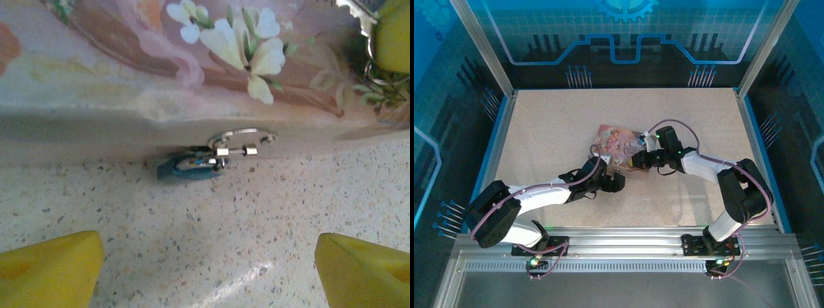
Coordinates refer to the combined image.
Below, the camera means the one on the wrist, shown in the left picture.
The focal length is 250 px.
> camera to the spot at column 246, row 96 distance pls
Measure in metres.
It's 0.068 m away.
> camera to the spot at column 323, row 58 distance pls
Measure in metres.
It's 0.082 m away.
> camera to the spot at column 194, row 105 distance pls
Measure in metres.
It's 0.062 m away.
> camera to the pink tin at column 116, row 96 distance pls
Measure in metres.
It's 0.055 m away.
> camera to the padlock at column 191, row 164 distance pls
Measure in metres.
It's 0.097 m away.
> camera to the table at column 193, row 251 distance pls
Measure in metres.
It's 0.140 m away.
